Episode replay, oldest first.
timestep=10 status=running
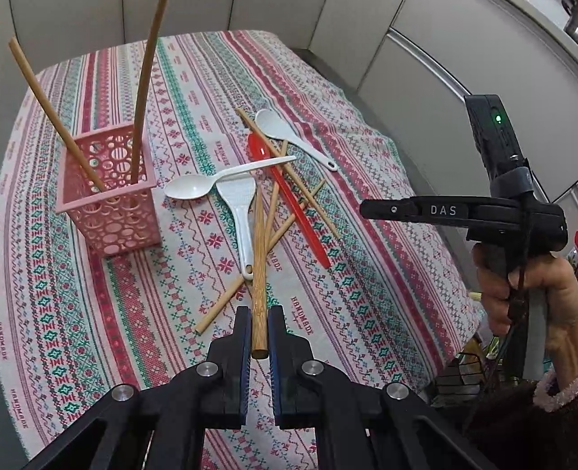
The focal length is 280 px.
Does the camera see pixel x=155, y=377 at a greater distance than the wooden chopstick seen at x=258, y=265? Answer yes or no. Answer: Yes
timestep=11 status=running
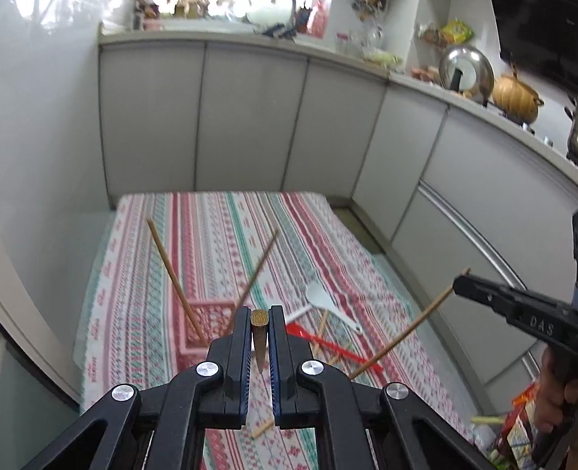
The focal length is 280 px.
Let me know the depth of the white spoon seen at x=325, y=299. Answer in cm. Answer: Approximately 52.1 cm
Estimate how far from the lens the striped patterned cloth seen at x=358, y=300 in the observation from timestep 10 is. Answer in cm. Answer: Approximately 29.5 cm
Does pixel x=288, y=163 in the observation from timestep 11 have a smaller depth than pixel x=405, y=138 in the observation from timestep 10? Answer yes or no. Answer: No
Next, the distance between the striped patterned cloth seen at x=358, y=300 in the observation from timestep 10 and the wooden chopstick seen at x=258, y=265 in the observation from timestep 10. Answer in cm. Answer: Approximately 18.4 cm
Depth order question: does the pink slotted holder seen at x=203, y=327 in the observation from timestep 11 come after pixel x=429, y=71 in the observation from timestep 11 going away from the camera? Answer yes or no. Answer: No
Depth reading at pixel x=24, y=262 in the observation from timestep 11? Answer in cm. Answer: Approximately 37.0 cm
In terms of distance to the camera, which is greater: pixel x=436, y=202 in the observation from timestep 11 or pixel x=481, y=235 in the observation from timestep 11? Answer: Pixel x=436, y=202 in the observation from timestep 11
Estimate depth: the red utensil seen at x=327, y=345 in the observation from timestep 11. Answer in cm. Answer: Approximately 43.4 cm
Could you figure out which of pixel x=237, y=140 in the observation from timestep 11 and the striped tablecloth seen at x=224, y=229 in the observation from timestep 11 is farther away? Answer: Pixel x=237, y=140 in the observation from timestep 11
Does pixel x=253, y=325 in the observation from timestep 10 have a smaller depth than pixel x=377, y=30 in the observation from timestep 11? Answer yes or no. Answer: Yes
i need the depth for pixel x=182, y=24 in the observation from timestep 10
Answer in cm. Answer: Approximately 74.6 cm
